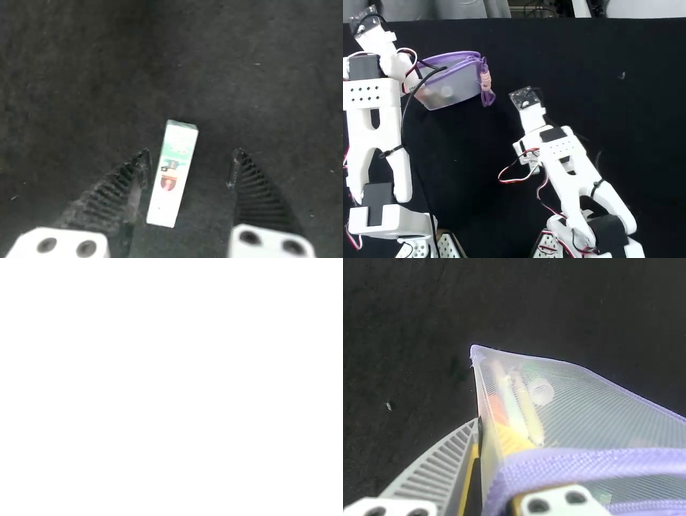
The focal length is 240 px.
[request] From where this photo was taken, how far away is the pouch at column 568, row 414 in inches? Round it. Digits only.
[reply] 8
[request] distance camera the point at column 546, row 409
(Unit: inches) Round it. Digits only.
[reply] 8
[request] If you measured straight from the pouch at column 568, row 414 to the point at column 542, row 372 with a ruler, what would you get in inches? Round it. Digits only.
[reply] 2
[request] Which has the larger depth value, the point at column 458, row 501 or the point at column 460, row 419?
[reply] point at column 460, row 419
[request] Which of the point at column 448, row 442 and the point at column 529, row 282 is at the greater distance from the camera?
[reply] point at column 529, row 282
[request] The point at column 542, row 372 closer than the point at column 653, row 394? Yes or no?
[reply] yes
[request] distance the point at column 460, row 419 and the point at column 458, row 501
(Unit: inches) Round it. Digits only.
[reply] 7
